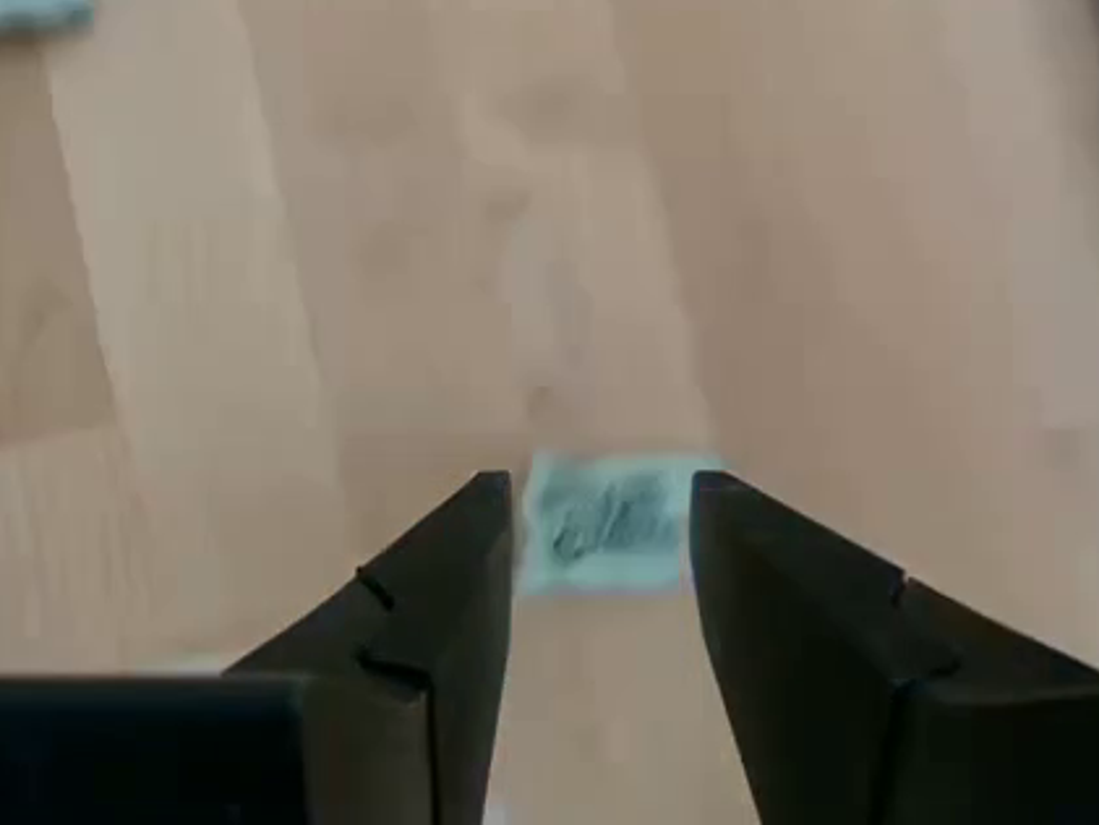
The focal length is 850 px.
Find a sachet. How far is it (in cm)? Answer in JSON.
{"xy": [606, 526], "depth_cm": 20.6}
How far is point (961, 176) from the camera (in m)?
0.238
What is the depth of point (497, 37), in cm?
21.5
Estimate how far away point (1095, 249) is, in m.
0.244
